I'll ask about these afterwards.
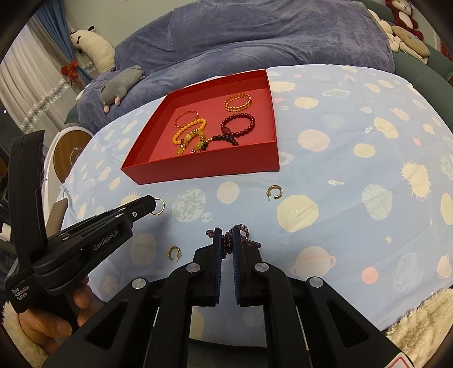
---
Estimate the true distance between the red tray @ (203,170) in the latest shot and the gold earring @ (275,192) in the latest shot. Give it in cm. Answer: 9.7 centimetres.
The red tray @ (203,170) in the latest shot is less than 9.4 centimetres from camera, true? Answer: No.
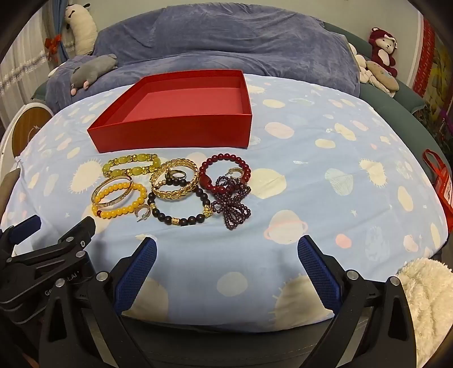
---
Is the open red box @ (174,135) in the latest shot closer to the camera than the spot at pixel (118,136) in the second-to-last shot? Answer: Yes.
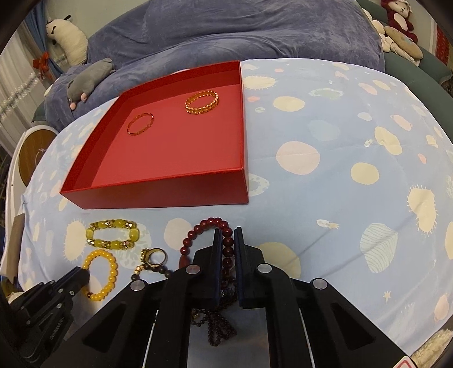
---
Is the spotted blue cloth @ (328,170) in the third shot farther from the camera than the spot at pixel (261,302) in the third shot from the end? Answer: Yes.
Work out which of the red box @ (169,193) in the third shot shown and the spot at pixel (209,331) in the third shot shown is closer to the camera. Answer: The spot at pixel (209,331) in the third shot shown.
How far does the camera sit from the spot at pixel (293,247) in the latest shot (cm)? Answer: 13.0 centimetres.
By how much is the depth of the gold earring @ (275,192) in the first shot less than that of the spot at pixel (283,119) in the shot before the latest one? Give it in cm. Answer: 8.1 centimetres.
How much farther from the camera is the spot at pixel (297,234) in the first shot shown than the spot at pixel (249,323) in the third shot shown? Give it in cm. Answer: 6.2 centimetres.
